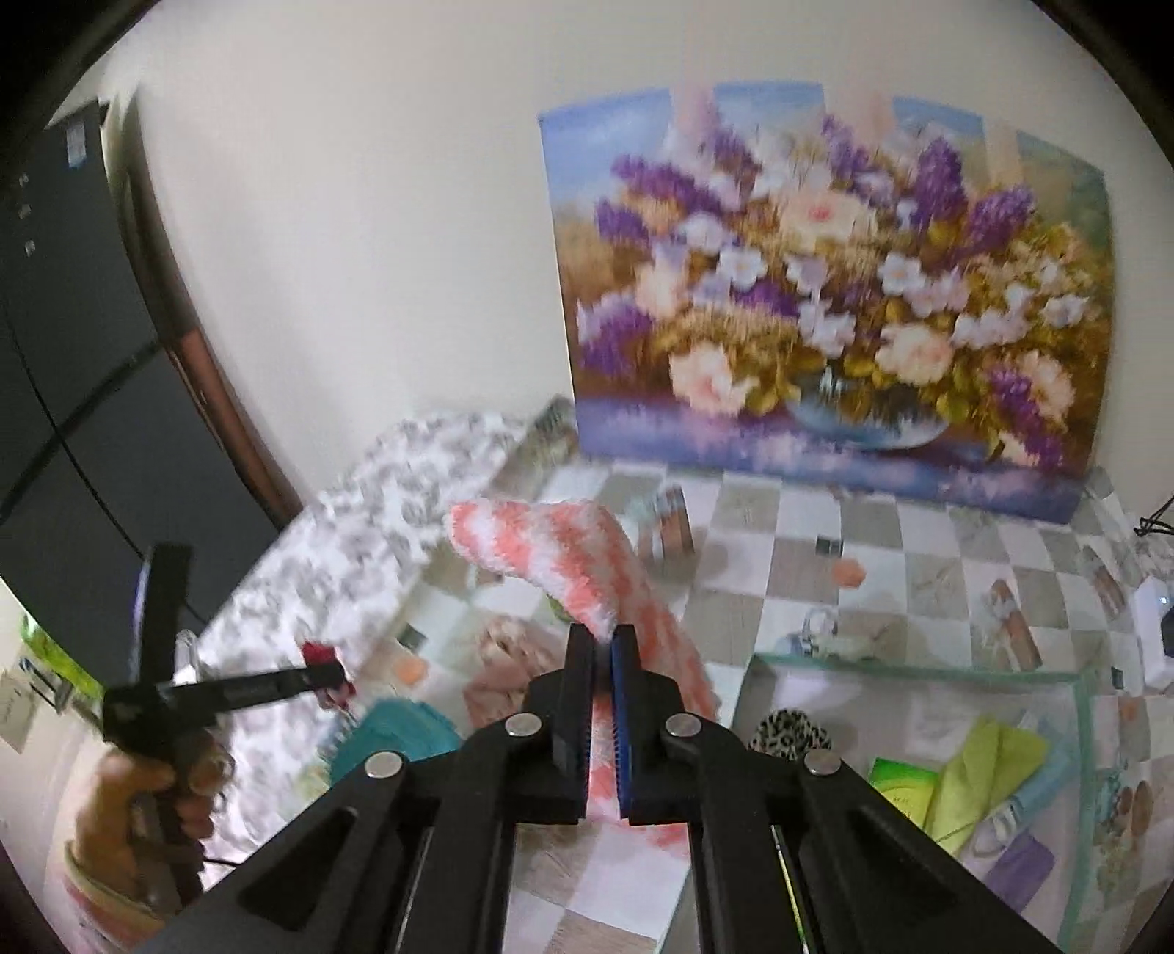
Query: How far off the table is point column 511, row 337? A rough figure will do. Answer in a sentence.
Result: It's 4 inches up.
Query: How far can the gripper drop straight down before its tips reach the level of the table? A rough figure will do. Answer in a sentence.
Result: I'd estimate 7 inches.
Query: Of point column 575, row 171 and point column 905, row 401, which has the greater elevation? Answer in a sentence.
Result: Point column 575, row 171 is higher.
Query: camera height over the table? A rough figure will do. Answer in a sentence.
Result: The camera is at 12 inches.
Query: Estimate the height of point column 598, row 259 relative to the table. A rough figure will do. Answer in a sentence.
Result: It's 8 inches up.
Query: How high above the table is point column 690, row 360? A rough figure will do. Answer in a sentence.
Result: It's 4 inches up.
